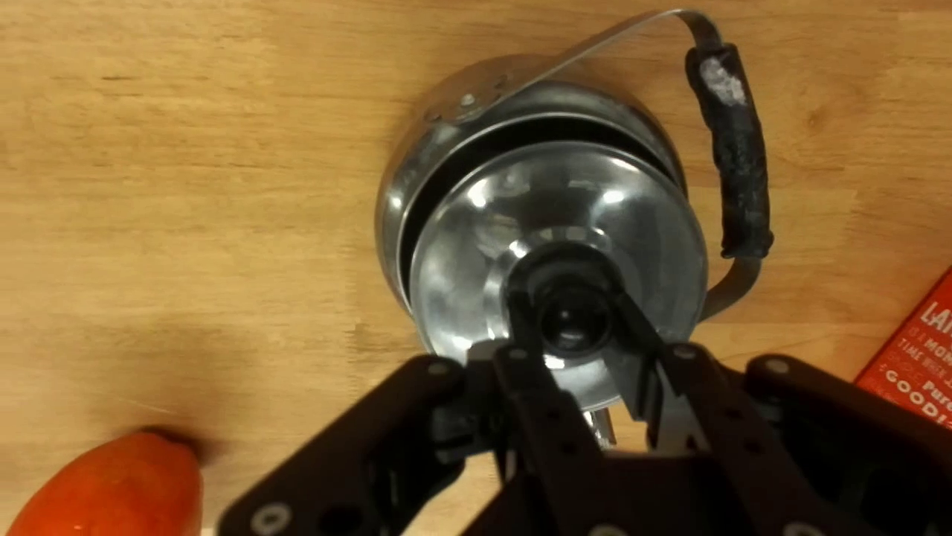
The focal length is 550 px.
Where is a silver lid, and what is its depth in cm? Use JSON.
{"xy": [563, 190], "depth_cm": 16.3}
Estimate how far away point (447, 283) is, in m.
0.173
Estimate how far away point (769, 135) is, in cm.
24.5
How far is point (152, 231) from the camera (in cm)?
24.7
